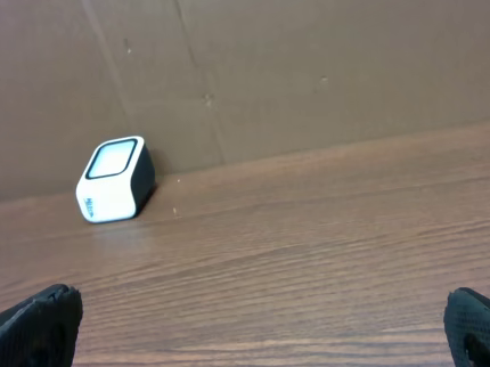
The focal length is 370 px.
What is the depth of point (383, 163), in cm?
53.8
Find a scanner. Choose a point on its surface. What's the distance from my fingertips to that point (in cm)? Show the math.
Where the fingertips would meet: pixel (269, 305), depth ≈ 9.5 cm
Scanner: pixel (114, 179), depth ≈ 54.0 cm
Forward = object depth − fingertip depth = 54.0 − 9.5 = 44.5 cm
Right of the fingertips ≈ -22.8 cm
Down from the fingertips ≈ -2.0 cm
Straight-line distance = √(forward² + right² + down²) = √(44.5² + (-22.8)² + (-2.0)²) = 50.0 cm
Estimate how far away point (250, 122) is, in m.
0.63
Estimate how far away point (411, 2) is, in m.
0.53
